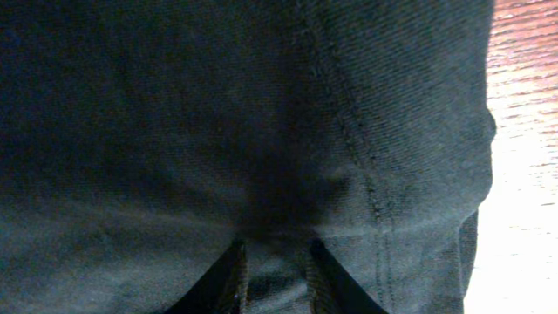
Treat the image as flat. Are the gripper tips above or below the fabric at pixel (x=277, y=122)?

below

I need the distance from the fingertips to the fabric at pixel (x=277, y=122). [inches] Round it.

~2 inches

